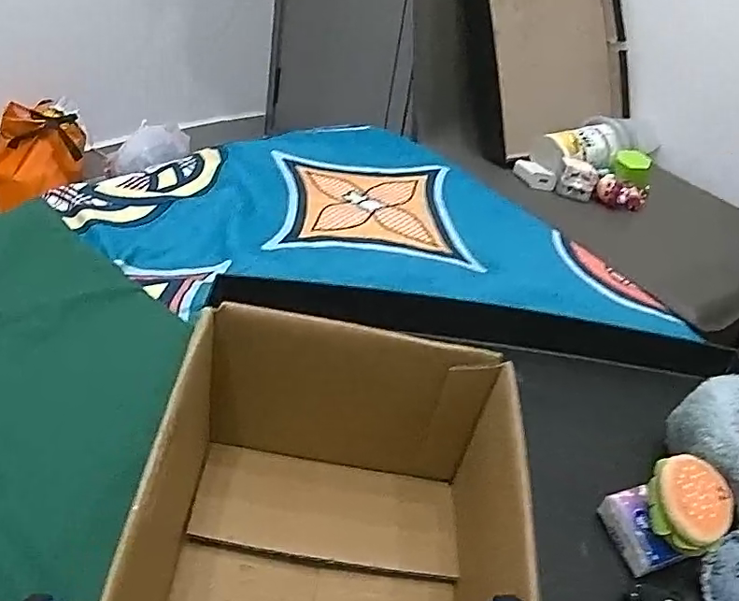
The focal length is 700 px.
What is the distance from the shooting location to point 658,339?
495 millimetres

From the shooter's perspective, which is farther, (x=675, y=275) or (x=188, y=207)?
(x=675, y=275)

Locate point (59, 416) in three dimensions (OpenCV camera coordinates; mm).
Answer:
(-190, 67, 393)

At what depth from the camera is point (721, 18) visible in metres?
0.89

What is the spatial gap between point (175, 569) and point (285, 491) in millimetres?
75

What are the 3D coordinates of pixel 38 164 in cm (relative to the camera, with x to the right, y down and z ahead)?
(-64.2, -29.4, 126.2)

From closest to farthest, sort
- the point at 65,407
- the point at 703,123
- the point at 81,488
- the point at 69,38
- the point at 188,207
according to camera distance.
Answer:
the point at 81,488, the point at 65,407, the point at 188,207, the point at 703,123, the point at 69,38

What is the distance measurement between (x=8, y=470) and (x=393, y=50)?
4.199 feet

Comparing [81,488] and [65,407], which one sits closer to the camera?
[81,488]

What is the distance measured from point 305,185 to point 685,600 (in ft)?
1.62

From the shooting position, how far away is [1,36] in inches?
49.64

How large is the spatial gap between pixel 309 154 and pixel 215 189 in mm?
138

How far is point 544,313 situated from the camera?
48.6cm

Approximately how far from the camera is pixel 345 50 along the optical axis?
154.9 centimetres

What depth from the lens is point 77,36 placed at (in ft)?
4.51

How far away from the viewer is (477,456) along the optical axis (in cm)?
33.9

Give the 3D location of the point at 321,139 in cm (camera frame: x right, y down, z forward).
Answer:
(-4.9, -18.0, 76.3)

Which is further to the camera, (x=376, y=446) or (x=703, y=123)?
(x=703, y=123)

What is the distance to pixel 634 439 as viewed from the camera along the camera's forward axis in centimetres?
44.6

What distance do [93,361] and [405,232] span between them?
0.991 feet

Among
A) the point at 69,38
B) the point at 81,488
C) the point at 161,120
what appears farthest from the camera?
the point at 161,120

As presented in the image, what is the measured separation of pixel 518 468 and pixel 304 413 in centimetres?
12.1

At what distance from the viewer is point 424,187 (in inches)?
27.38
